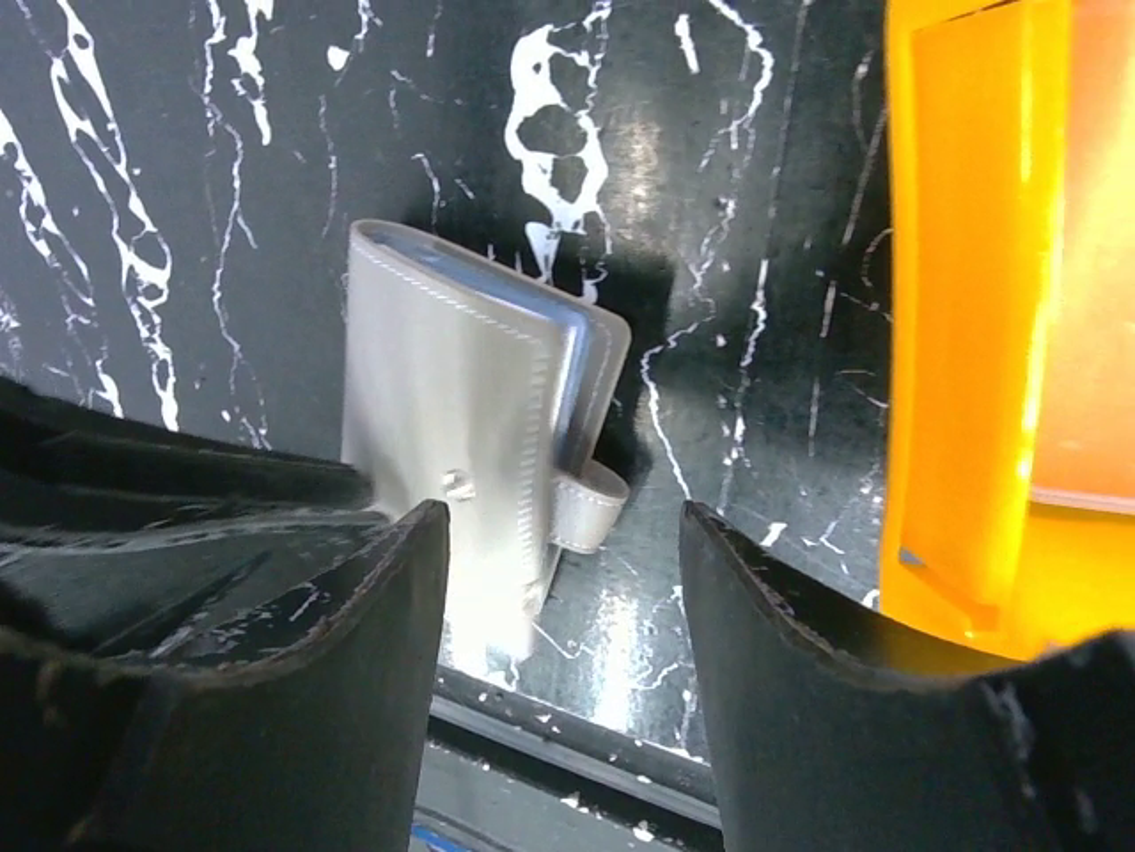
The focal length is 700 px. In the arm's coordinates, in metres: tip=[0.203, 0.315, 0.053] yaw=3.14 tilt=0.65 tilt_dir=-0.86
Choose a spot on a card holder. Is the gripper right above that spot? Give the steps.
Card holder: pixel (483, 373)
Spot straight below the gripper: (638, 452)
Error right in the image ~ -0.021 m
Error up in the image ~ 0.030 m
Image right, in the arm's axes = (cos(yaw), sin(yaw)) = (cos(3.14), sin(3.14)) = (-1.000, 0.002)
Image up, in the arm's axes = (-sin(yaw), cos(yaw)) = (-0.002, -1.000)
Move = error right * image right + error up * image up = -0.021 * (-1.000, 0.002) + 0.030 * (-0.002, -1.000) = (0.021, -0.030) m
Goal = tip + move = (0.203, 0.315) + (0.021, -0.030) = (0.224, 0.285) m
Distance to move = sqrt(0.021**2 + (-0.030)**2) = 0.037 m
Lined up (within 0.02 m)? 0.037 >= 0.02, so no
